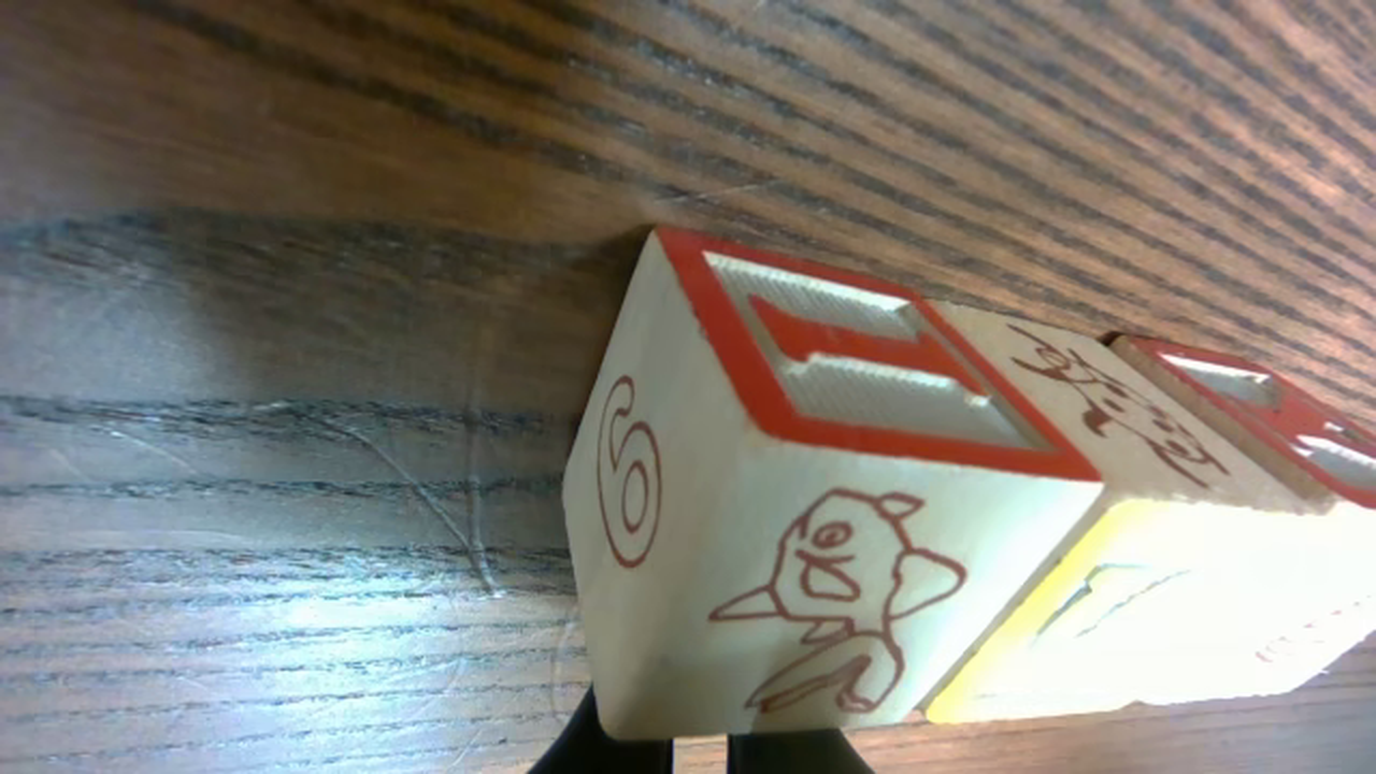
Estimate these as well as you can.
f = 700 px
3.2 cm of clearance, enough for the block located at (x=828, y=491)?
nope
